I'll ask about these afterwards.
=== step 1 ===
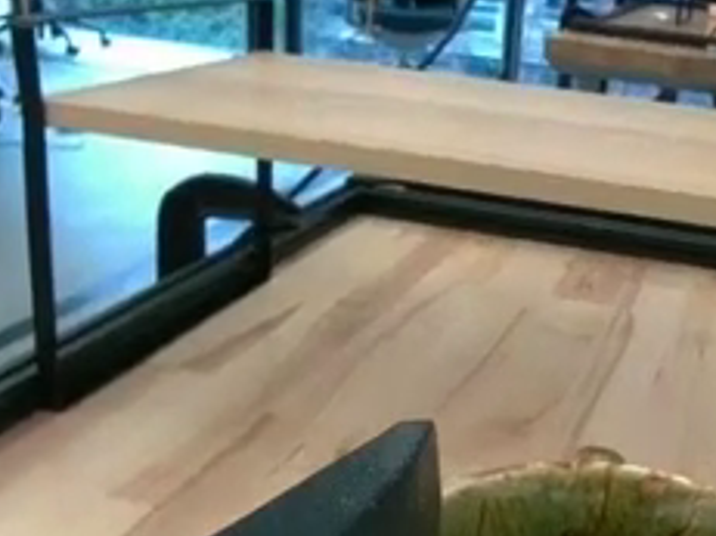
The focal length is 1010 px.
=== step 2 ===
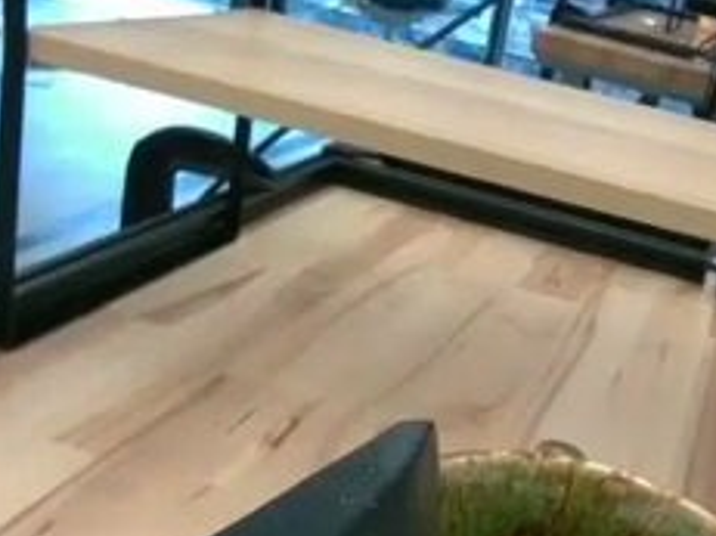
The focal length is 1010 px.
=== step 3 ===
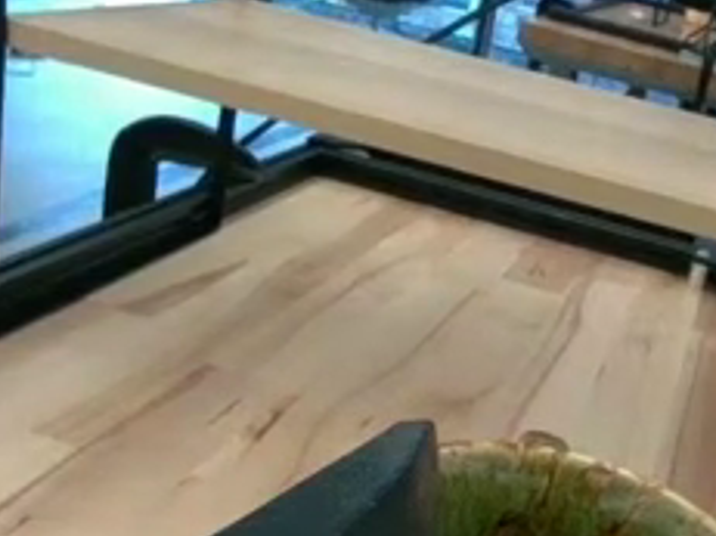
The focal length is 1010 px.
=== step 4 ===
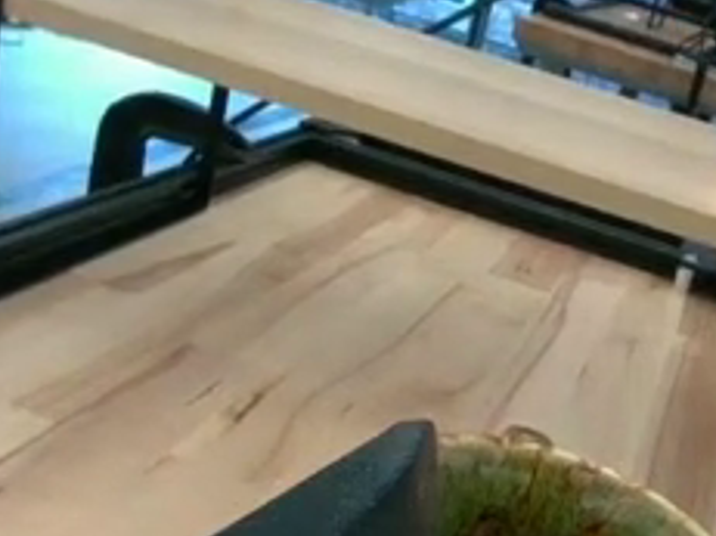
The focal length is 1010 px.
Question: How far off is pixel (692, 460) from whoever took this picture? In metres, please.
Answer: 0.484 m

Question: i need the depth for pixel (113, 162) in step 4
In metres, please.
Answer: 0.711 m

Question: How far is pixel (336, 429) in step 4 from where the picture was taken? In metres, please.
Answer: 0.459 m

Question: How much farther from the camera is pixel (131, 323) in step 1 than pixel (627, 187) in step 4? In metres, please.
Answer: 0.200 m

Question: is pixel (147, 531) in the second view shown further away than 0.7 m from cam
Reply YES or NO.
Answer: NO

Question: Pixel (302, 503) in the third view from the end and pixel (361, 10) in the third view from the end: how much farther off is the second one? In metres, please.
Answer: 3.593 m

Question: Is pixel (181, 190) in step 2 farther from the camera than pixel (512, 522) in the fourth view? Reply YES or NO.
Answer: YES

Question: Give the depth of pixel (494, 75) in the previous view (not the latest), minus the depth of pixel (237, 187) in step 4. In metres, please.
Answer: -0.183 m

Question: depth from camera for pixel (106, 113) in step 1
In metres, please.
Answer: 0.458 m

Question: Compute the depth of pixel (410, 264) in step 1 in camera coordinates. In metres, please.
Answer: 0.711 m

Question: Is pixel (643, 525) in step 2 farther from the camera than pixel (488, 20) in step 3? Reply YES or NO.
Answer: NO

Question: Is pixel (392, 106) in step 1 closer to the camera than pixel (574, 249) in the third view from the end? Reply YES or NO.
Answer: YES

